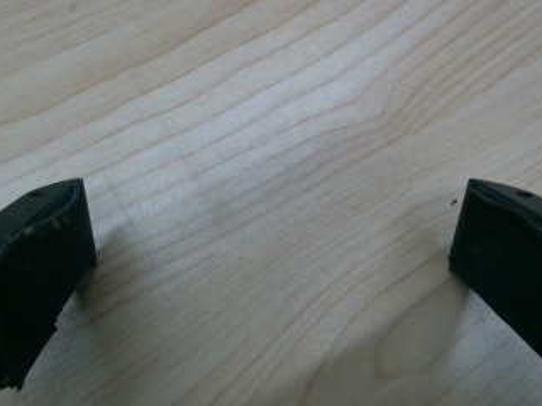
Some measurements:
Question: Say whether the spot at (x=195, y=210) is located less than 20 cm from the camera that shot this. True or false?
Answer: true

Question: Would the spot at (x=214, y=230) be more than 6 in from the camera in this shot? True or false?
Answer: false

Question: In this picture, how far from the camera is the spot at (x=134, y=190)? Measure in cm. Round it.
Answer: roughly 10 cm

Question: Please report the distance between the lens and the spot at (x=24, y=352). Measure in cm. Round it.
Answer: roughly 6 cm

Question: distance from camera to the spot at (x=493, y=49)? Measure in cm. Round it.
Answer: roughly 13 cm

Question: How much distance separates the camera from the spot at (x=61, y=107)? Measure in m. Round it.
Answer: roughly 0.11 m

